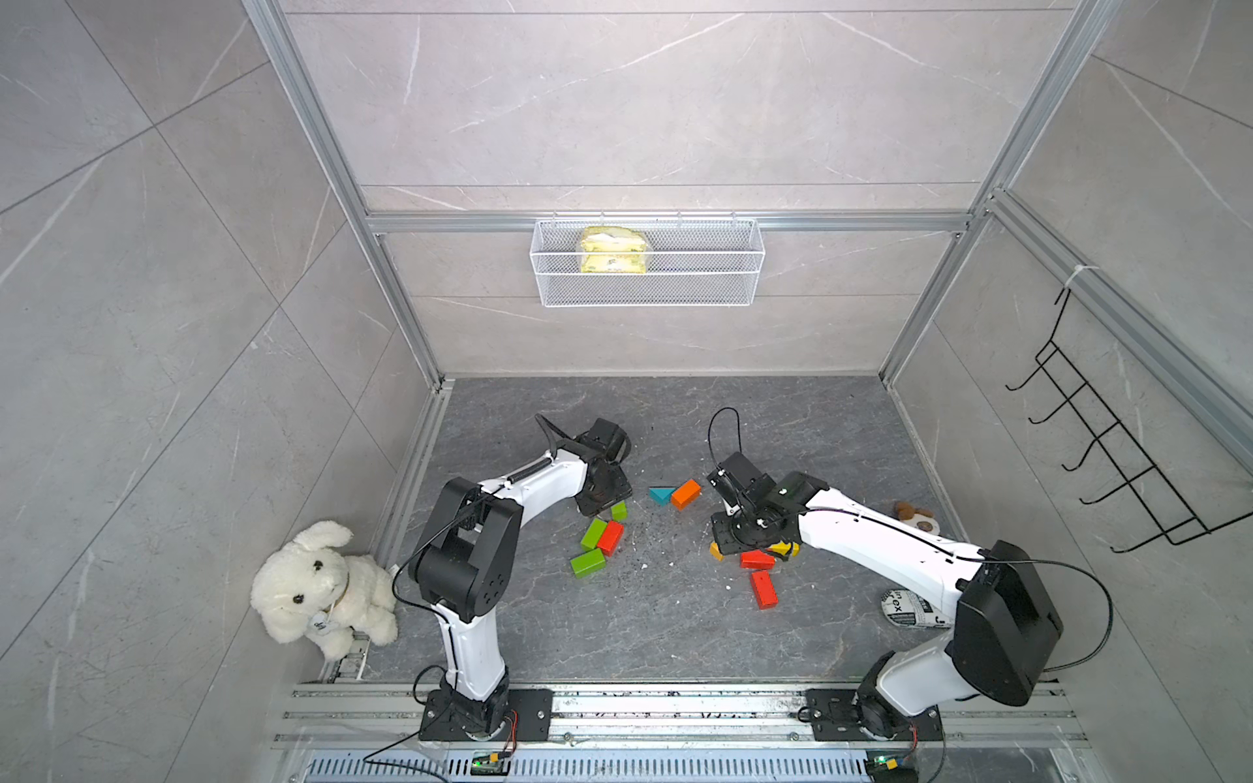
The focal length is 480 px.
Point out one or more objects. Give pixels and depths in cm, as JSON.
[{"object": "orange block", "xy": [687, 493], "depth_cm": 98.1}, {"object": "aluminium mounting rail", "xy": [314, 715], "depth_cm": 76.4}, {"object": "yellow bag in basket", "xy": [605, 250], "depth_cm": 89.2}, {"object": "green block", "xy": [583, 565], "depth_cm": 88.7}, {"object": "red block vertical", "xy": [765, 592], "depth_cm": 86.9}, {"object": "white wire mesh basket", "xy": [686, 267], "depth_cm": 90.1}]
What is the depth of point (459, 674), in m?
0.61
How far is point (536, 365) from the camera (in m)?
1.24
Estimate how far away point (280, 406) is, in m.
0.74
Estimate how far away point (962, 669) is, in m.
0.47
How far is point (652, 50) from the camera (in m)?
0.73
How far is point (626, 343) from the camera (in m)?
1.20
